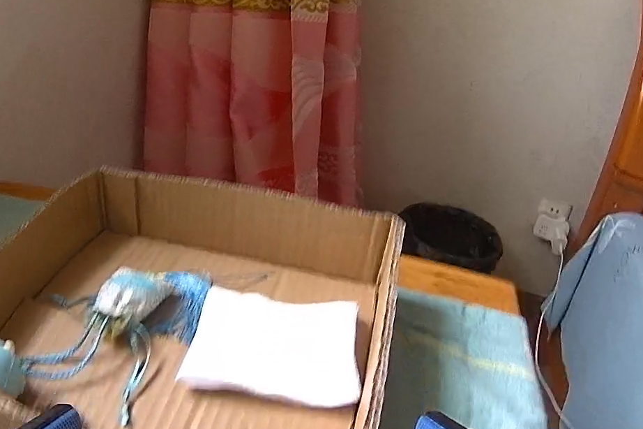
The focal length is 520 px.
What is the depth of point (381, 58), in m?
1.047
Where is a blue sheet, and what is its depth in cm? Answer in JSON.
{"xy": [641, 302], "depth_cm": 67.2}
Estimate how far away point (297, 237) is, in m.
0.402
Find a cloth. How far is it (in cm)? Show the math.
Location: (254, 344)
Edge pixels: (194, 338), (355, 356)
Size in the image = √((355 − 194)² + (356 − 338)²) = 162 px
Actual size ≈ 10.1 cm
Depth = focal length × actual size / size in the image = 520 × 10.1 / 162 = 32.4 cm
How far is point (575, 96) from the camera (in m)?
0.951
